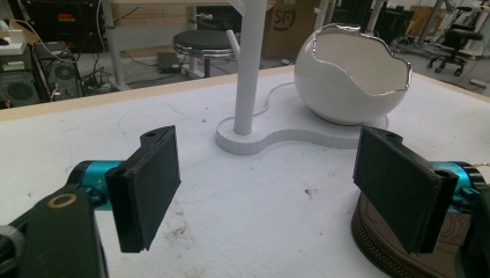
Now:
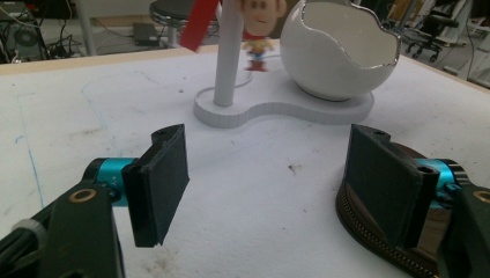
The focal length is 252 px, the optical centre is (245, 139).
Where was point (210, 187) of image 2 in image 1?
[232, 210]
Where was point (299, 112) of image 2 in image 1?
[315, 138]
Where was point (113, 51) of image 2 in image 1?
[139, 80]
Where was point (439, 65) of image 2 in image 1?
[465, 79]
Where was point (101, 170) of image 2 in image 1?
on the gripper
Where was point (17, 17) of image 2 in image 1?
[58, 55]
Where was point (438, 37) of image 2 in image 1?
[462, 50]
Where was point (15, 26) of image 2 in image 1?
[56, 62]
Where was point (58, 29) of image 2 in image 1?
[92, 63]
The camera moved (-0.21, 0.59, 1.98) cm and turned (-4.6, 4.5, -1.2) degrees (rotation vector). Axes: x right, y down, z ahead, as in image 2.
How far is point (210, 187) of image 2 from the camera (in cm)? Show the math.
Match in image 1: (232, 210)
Lens distortion: small
Corrected for the turn = (232, 210) rotated by (4.6, -4.5, 1.2) degrees = (211, 189)
Parallax in y = 189 − 187 = 2 px, too small to triangulate
Depth ≈ 18.9 cm
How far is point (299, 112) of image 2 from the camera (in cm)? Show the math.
Match in image 1: (315, 138)
Lens distortion: small
Corrected for the turn = (315, 138) rotated by (4.6, -4.5, 1.2) degrees = (294, 119)
Parallax in y = 119 − 112 = 7 px, too small to triangulate
Depth ≈ 28.3 cm
